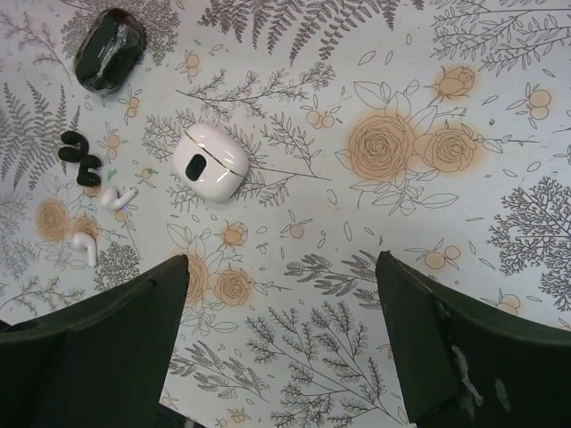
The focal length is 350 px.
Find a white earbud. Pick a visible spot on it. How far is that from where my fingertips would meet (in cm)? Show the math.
Where the fingertips would meet: pixel (282, 263), depth ≈ 14.9 cm
White earbud: pixel (82, 241), depth ≈ 29.1 cm
Ahead = object depth - fingertip depth = 29.1 - 14.9 = 14.2 cm
Right of the fingertips ≈ -16.9 cm
Down from the fingertips ≈ 0.0 cm
Distance = sqrt(ahead^2 + right^2 + down^2) = sqrt(14.2^2 + (-16.9)^2 + 0.0^2) = 22.1 cm
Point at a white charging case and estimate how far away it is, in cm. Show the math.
Pixel: (211, 162)
Edge pixels: (179, 143), (240, 183)
Apparent size = sqrt((240 - 179)^2 + (183 - 143)^2) = 73 px
True size ≈ 5.1 cm
Depth = focal length * true size / apparent size = 350 * 5.1 / 73 = 24.5 cm
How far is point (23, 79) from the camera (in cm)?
31.9
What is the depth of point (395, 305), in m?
0.12
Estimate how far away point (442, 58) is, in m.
0.21
